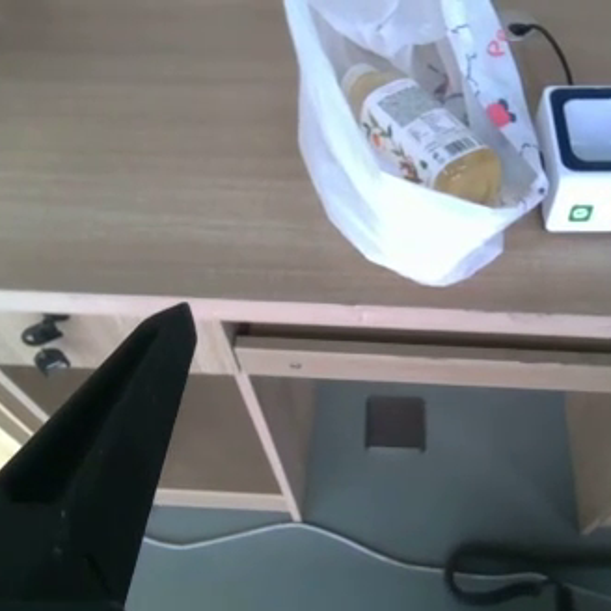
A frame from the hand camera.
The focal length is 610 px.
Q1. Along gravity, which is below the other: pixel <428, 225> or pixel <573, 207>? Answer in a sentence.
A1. Of pixel <428, 225> and pixel <573, 207>, pixel <573, 207> is lower.

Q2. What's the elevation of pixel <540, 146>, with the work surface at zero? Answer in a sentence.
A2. Pixel <540, 146> is 4.1 centimeters above the work surface.

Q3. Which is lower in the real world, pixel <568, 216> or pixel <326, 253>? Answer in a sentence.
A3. Of pixel <568, 216> and pixel <326, 253>, pixel <326, 253> is lower.

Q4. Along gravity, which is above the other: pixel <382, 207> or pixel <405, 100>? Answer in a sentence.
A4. The one that's higher is pixel <382, 207>.

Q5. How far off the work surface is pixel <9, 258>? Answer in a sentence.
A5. Pixel <9, 258> is 0.0 centimeters above the work surface.

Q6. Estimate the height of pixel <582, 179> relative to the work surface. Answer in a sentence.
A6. Measured up from the work surface, pixel <582, 179> is at 5.5 centimeters.

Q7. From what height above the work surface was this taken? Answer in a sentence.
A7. The lens's height over the work surface is 38.3 centimeters.

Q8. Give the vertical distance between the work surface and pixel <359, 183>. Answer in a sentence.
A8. Measured up from the work surface, pixel <359, 183> is at 9.1 centimeters.

